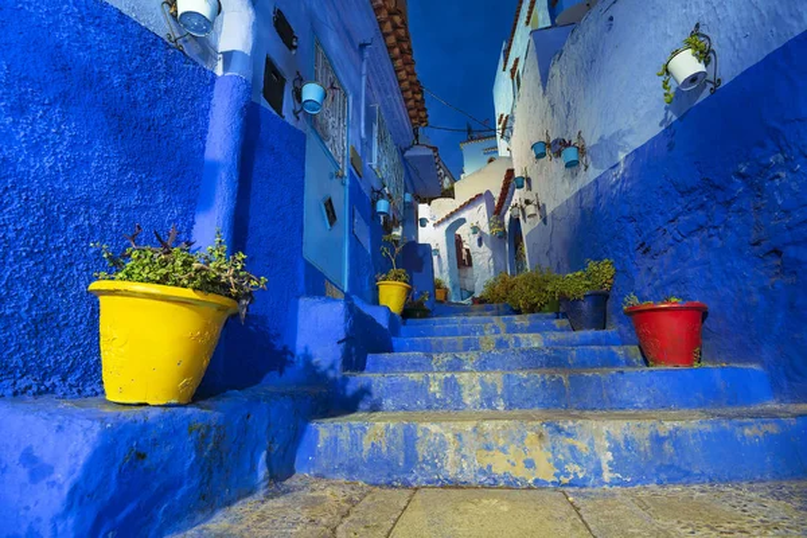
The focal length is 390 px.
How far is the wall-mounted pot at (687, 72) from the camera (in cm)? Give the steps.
Edges: (673, 55), (698, 84)
Real size ≈ 29.1 cm
Apparent size = √((698 - 673)² + (84 - 55)²) = 38 px
Depth = focal length · real size / apparent size = 390 · 29.1 / 38 = 298.7 cm
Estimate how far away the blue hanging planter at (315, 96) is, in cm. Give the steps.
Edges: (313, 81), (313, 114)
Real size ≈ 30.4 cm
Apparent size = 114 - 81 = 33 px
Depth = focal length · real size / apparent size = 390 · 30.4 / 33 = 359.3 cm
